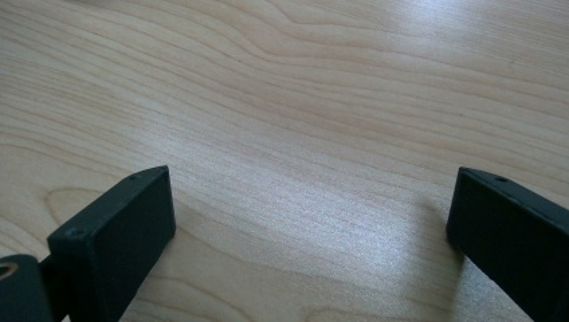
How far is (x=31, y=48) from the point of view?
0.452ft

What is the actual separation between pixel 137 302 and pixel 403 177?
99mm

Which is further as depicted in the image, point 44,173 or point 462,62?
point 462,62

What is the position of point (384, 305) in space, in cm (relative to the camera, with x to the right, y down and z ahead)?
(3.1, 4.5, 9.0)

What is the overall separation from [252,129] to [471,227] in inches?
3.16

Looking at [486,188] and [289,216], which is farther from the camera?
[289,216]

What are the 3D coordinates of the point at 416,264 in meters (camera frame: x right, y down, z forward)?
(0.043, 0.034, 0.095)

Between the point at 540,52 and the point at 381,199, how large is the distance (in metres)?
0.11

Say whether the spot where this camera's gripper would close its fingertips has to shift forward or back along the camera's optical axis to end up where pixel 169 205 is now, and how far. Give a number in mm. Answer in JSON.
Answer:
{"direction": "back", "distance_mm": 30}

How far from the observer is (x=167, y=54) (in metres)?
0.14

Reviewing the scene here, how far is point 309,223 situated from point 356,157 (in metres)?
0.03

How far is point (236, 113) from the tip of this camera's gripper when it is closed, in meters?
0.04

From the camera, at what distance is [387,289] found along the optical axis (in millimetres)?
92

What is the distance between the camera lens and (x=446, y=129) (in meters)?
0.12

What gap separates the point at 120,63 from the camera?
133 mm

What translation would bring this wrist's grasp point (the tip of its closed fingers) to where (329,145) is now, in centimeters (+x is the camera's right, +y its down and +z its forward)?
(0.9, -1.2, 0.2)

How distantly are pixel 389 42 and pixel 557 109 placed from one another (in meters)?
0.08

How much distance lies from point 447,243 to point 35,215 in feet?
0.47

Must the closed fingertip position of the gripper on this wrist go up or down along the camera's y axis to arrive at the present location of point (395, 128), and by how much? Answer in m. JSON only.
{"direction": "up", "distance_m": 0.020}

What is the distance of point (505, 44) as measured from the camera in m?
0.14

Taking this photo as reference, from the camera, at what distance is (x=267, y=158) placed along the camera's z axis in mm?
112

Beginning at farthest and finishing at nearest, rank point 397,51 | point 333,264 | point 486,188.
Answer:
point 397,51 > point 333,264 > point 486,188

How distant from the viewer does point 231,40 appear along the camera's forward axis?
14.0 cm

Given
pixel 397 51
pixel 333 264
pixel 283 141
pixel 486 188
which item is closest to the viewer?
pixel 486 188

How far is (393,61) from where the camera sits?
0.13 meters

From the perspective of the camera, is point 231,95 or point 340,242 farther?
point 231,95

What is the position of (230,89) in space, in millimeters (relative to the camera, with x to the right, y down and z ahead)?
(-23, -31, 127)
